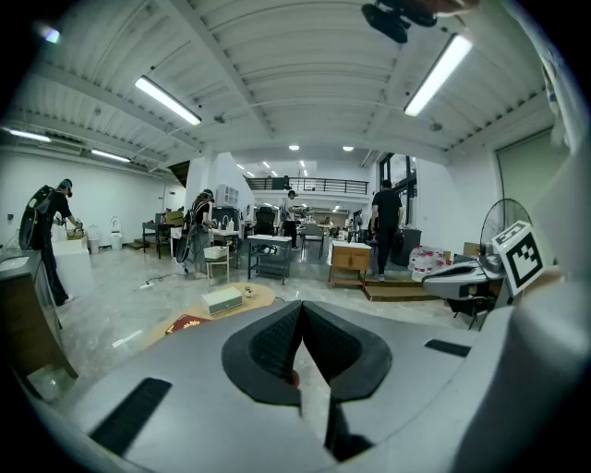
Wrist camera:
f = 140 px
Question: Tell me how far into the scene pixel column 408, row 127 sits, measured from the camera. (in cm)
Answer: 173.0 cm.

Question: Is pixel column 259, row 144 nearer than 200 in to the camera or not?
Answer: Yes.

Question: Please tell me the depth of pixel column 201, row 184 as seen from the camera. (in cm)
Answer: 278.8 cm.

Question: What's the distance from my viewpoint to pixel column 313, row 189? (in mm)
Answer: 5947 mm.

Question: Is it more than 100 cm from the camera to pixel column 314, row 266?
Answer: Yes.

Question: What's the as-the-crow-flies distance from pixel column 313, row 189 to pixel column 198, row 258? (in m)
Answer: 5.141 m.

